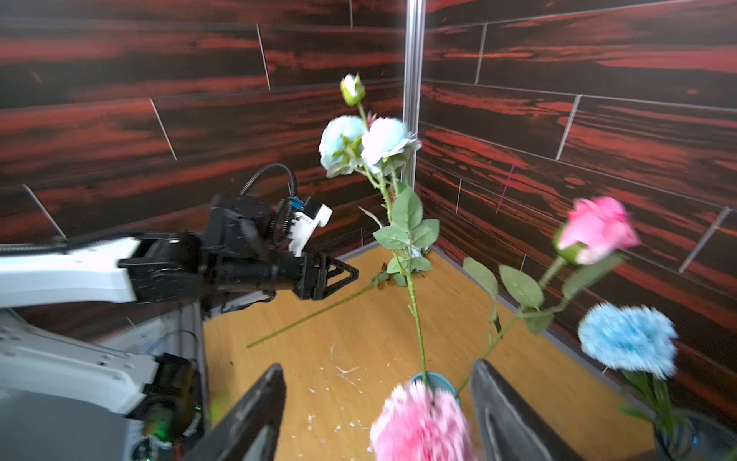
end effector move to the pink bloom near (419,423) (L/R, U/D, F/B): 3.1 centimetres to the right, then 10.1 centimetres down, then 3.9 centimetres forward
